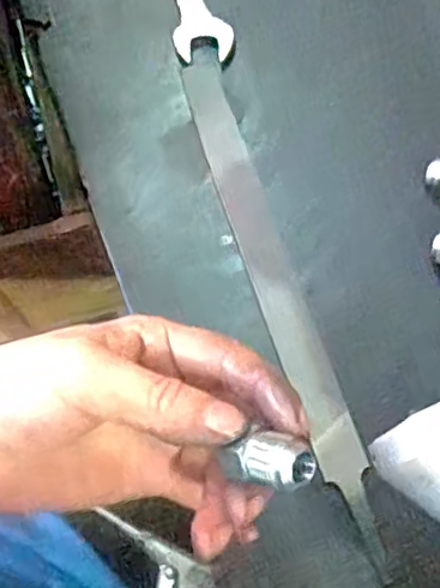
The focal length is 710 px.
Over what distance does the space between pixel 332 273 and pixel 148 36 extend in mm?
188

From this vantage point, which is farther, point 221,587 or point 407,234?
point 221,587

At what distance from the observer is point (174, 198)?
16.10 inches

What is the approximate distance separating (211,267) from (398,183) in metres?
0.113

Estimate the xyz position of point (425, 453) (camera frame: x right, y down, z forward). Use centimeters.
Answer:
(5.4, 4.2, 18.3)

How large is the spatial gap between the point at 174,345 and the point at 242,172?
172mm

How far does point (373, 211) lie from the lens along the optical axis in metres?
0.394

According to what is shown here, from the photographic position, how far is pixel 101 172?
1.390 feet

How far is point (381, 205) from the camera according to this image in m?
0.394

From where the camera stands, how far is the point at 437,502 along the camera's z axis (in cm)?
18.6

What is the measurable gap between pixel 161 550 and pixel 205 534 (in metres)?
0.241

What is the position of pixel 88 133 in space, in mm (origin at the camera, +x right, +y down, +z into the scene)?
(-76, -92, 437)

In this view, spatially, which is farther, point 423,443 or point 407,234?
point 407,234

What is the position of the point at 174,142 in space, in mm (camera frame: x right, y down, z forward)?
(-25, -86, 424)

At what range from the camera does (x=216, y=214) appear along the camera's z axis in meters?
0.403

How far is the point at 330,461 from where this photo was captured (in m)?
0.349

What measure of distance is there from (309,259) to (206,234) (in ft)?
0.195

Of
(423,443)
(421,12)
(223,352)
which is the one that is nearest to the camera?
(423,443)

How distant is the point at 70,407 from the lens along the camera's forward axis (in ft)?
0.763

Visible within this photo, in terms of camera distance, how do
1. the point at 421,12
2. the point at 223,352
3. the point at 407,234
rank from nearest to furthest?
the point at 223,352 < the point at 407,234 < the point at 421,12

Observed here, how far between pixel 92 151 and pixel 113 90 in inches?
1.62

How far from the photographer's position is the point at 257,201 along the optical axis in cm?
40.1

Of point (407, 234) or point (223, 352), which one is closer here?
point (223, 352)
